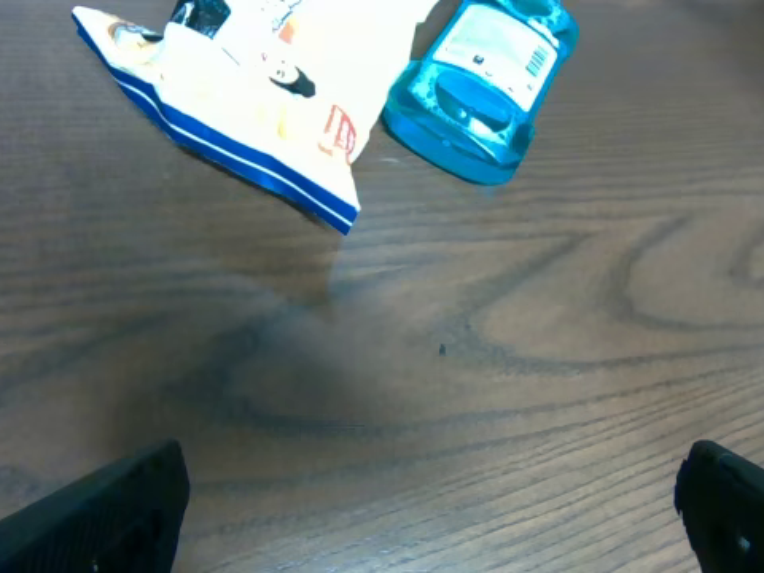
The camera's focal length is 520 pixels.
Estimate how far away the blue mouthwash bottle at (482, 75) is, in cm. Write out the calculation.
Real size ≈ 6.3 cm
Edges: (430, 51), (539, 103)
Size in the image = √((539 - 430)² + (103 - 51)²) = 121 px
Distance = focal length × real size / size in the image = 520 × 6.3 / 121 = 27.1 cm
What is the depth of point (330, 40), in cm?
23.9
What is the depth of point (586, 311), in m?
0.271
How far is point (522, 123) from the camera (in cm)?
26.7
